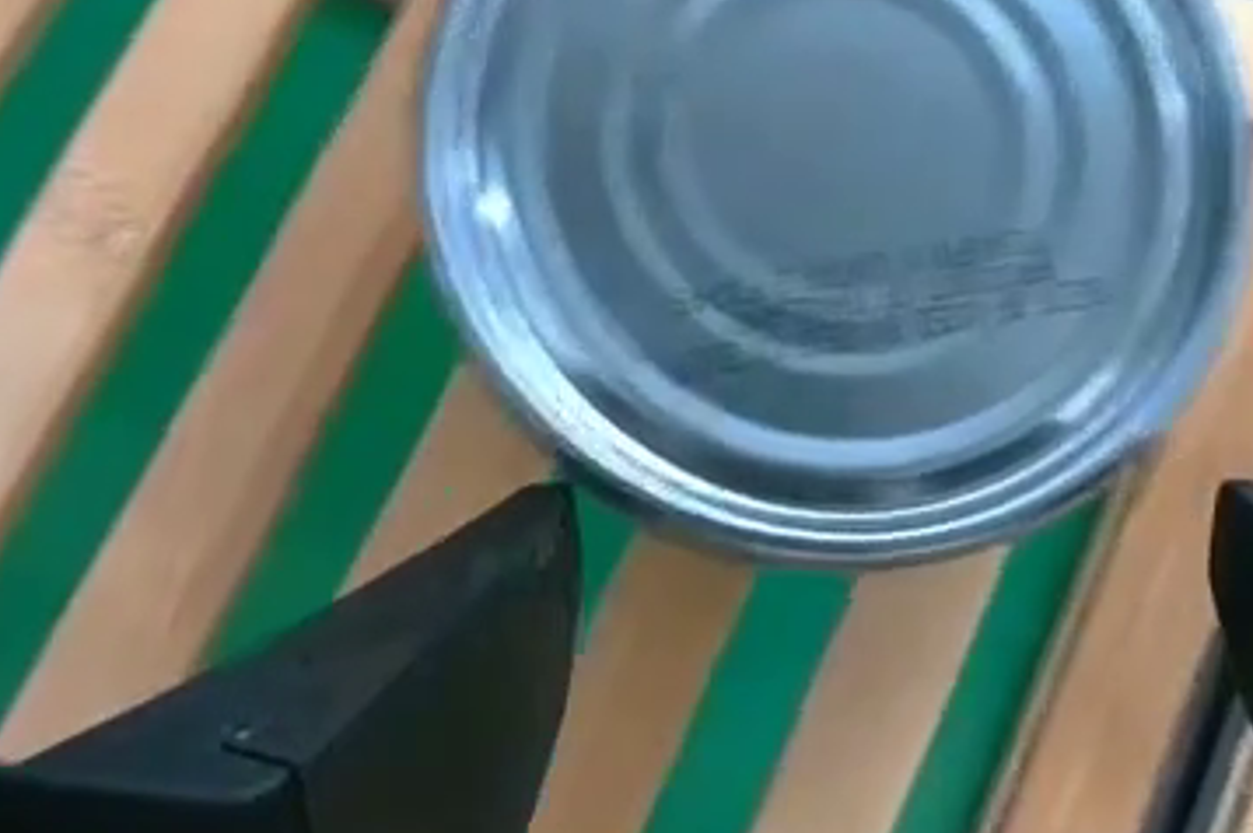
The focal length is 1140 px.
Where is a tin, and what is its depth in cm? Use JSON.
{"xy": [834, 145], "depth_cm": 11.1}
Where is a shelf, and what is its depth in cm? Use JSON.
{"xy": [54, 243], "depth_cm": 13.2}
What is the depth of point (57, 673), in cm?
12.4
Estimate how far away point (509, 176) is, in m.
0.106
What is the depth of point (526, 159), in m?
0.107
